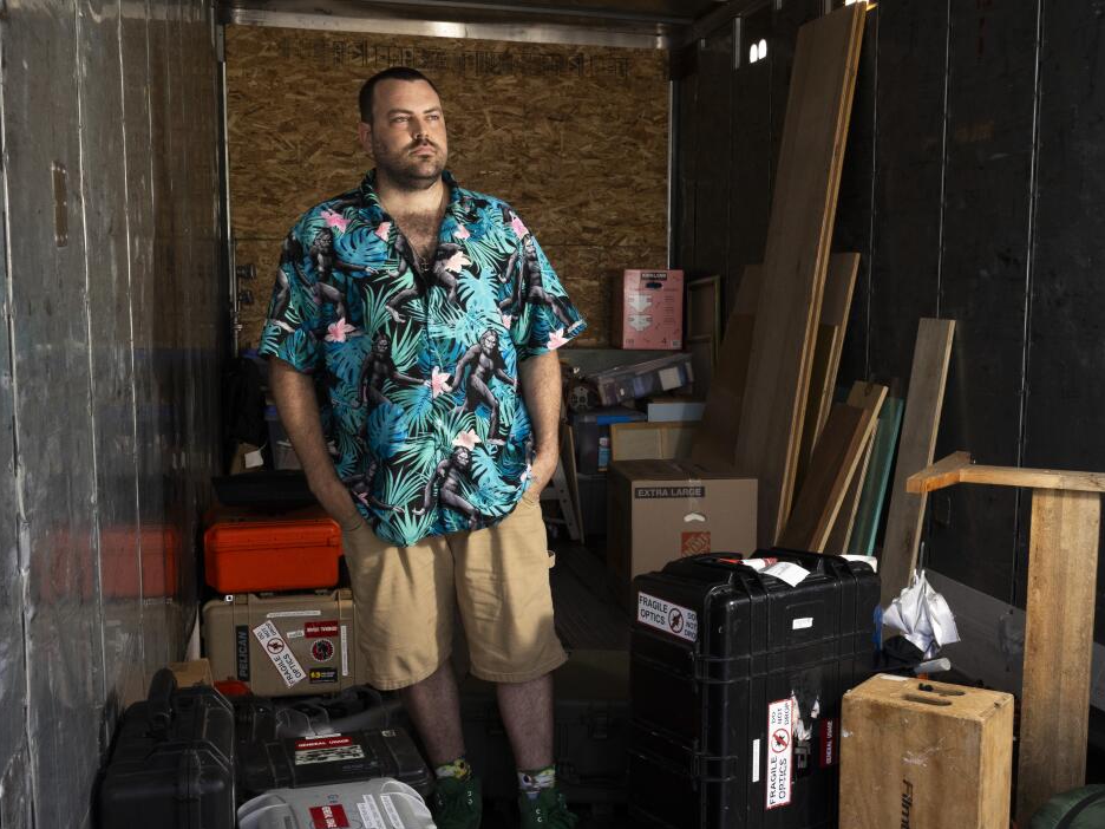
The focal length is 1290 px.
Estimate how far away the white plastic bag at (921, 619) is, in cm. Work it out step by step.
Edges: (903, 587), (950, 645)
Real size ~ 21.1 cm
Size in pixels = sqrt((950 - 903)**2 + (645 - 587)**2) = 75 px
Depth = focal length * real size / size in pixels = 1290 * 21.1 / 75 = 362.9 cm
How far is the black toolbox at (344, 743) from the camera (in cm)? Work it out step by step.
Edges: (235, 751), (419, 747)
Real size ~ 37.5 cm
Size in pixels = sqrt((419 - 235)**2 + (751 - 747)**2) = 184 px
Depth = focal length * real size / size in pixels = 1290 * 37.5 / 184 = 262.9 cm
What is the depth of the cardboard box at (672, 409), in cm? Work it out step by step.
Edges: (646, 410), (704, 410)
Real size ~ 31.1 cm
Size in pixels = 704 - 646 = 58 px
Depth = focal length * real size / size in pixels = 1290 * 31.1 / 58 = 691.7 cm
